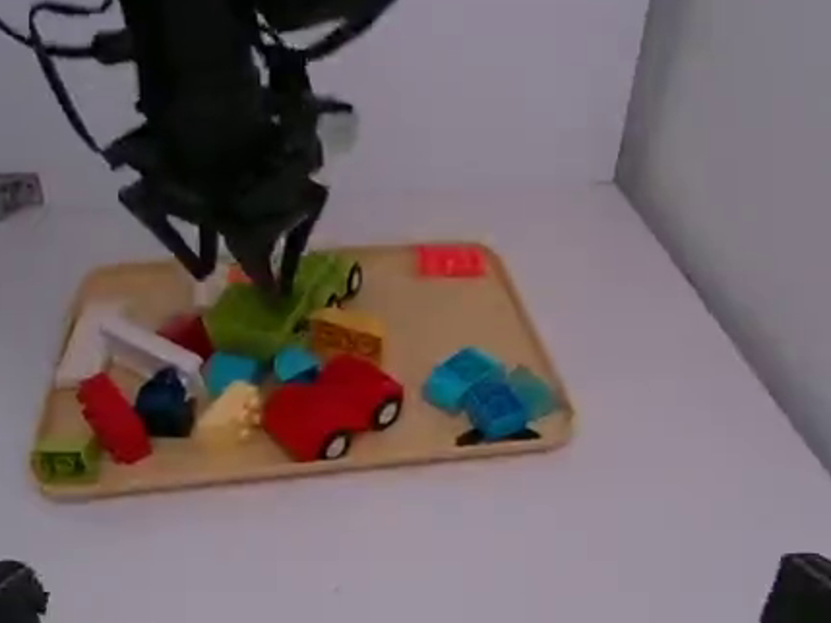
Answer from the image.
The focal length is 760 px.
(1) To switch this shot from landscape to portrait, suppose you rotate it a quarter turn to the left, counterclockwise. Would the red car then sit above or below the red block seen at column 119, row 428?
Solution: above
(2) If the red block seen at column 119, row 428 must end up exactly halfway across the photo, which way does it travel, left or right?
Solution: right
(3) As the wrist camera sees it, which direction, left or right, brings the gripper toward contact with the red car?
Solution: left
